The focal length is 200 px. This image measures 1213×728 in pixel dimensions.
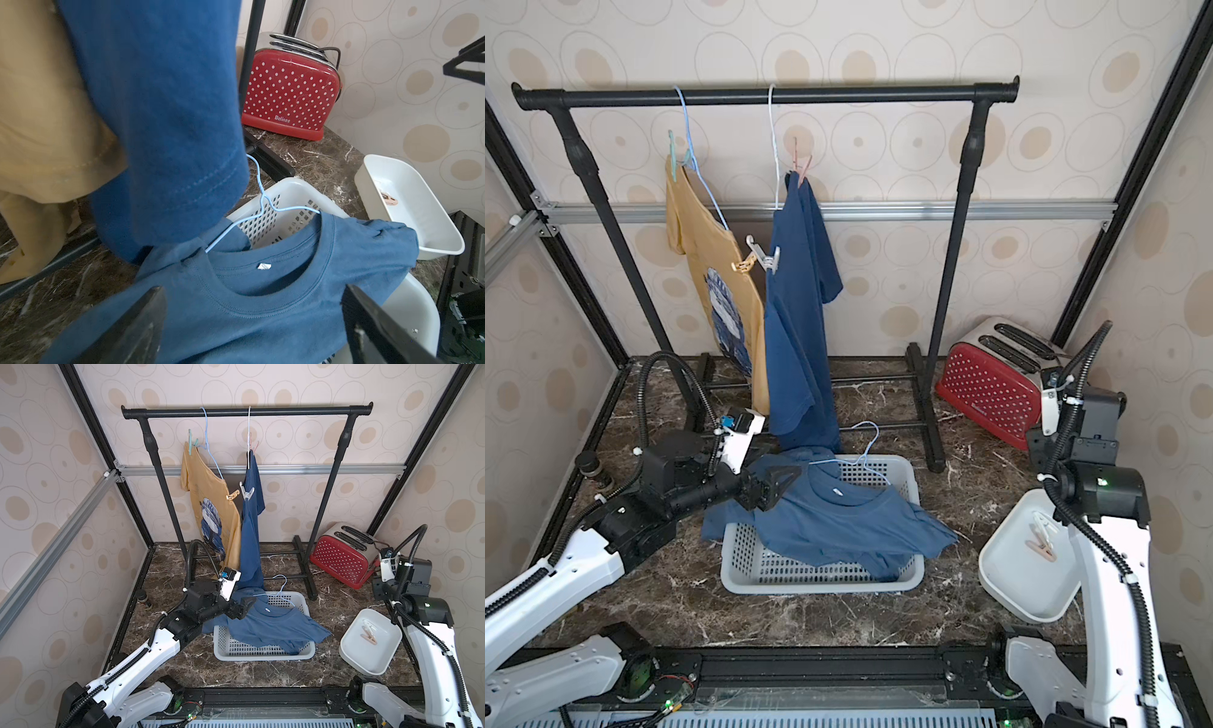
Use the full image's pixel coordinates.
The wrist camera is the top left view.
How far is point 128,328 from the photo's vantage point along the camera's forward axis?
0.071 m

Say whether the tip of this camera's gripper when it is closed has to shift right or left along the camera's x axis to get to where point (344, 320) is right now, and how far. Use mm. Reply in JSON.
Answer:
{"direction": "right", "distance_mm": 42}

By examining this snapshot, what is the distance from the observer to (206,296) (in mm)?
217

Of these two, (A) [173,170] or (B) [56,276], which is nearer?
(A) [173,170]

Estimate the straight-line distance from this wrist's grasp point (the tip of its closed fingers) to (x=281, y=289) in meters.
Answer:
0.161

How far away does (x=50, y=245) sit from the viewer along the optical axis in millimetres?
214

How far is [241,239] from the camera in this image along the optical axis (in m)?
0.270

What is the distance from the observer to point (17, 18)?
6.6cm

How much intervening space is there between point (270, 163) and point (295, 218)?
0.151 m

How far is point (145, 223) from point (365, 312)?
0.089 metres

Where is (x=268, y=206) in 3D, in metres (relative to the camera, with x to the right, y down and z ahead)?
(0.043, 0.037, 0.327)

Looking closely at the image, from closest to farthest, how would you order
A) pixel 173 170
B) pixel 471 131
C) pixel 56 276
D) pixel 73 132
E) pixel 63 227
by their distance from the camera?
pixel 173 170
pixel 73 132
pixel 63 227
pixel 56 276
pixel 471 131

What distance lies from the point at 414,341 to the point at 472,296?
0.466 m

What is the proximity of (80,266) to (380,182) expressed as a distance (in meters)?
0.670

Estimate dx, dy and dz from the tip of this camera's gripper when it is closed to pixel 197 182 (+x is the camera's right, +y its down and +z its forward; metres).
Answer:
(-0.020, -0.050, -0.027)

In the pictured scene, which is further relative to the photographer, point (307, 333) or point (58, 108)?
point (307, 333)

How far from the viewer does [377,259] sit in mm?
260

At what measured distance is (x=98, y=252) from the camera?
32.1 cm

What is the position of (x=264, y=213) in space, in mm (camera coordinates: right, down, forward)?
(37, 48, 333)

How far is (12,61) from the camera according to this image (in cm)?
7.1

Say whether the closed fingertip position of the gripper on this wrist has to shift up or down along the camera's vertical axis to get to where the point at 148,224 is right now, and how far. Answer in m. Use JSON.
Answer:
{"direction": "up", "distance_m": 0.035}

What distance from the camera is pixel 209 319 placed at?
0.209 meters

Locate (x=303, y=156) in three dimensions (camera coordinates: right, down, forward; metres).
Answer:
(0.173, -0.067, 0.561)

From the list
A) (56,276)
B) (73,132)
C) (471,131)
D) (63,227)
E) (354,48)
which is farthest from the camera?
(354,48)

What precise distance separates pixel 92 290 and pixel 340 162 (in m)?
0.597

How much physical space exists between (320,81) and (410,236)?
1.200 ft

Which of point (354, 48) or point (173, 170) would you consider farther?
point (354, 48)
